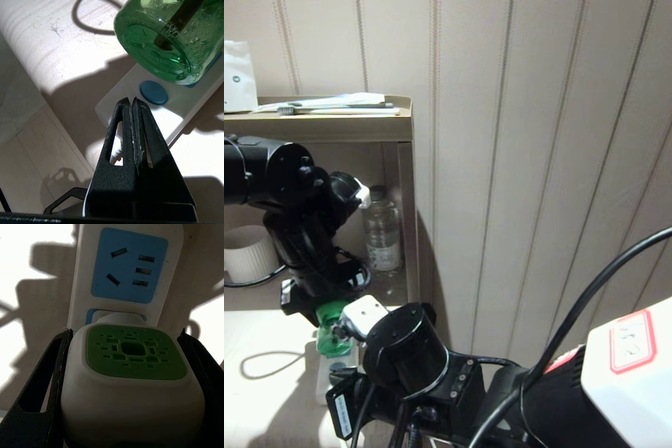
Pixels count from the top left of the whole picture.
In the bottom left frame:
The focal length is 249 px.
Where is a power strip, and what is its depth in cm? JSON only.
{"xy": [127, 265], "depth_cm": 11.3}
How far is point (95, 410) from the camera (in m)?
0.071
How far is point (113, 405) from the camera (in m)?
0.071
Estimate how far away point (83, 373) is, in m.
0.075
